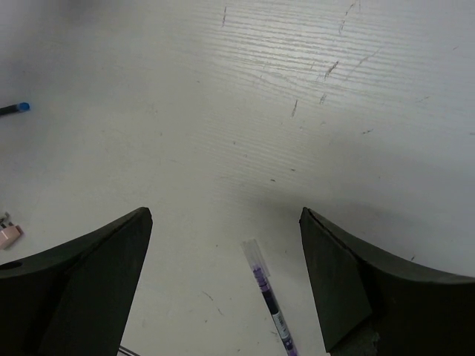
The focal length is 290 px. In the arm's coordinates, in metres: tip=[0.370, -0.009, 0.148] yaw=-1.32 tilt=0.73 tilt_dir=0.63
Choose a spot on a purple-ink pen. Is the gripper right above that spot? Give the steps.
Purple-ink pen: pixel (269, 300)
Going straight down, the gripper lands at: (277, 170)
Gap right in the picture ~ -0.003 m
Gap up in the picture ~ -0.140 m
Picture right, in the arm's axes = (cos(yaw), sin(yaw)) = (cos(-1.32), sin(-1.32)) = (0.248, -0.969)
Picture up, in the arm's axes = (-sin(yaw), cos(yaw)) = (0.969, 0.248)
Move = gap right * picture right + gap up * picture up = -0.003 * (0.248, -0.969) + (-0.140) * (0.969, 0.248) = (-0.136, -0.032) m
Target = tip + move = (0.370, -0.009) + (-0.136, -0.032) = (0.234, -0.041) m
Distance to move = sqrt((-0.136)**2 + (-0.032)**2) = 0.140 m
Lined up (within 0.02 m)? 0.140 >= 0.02, so no
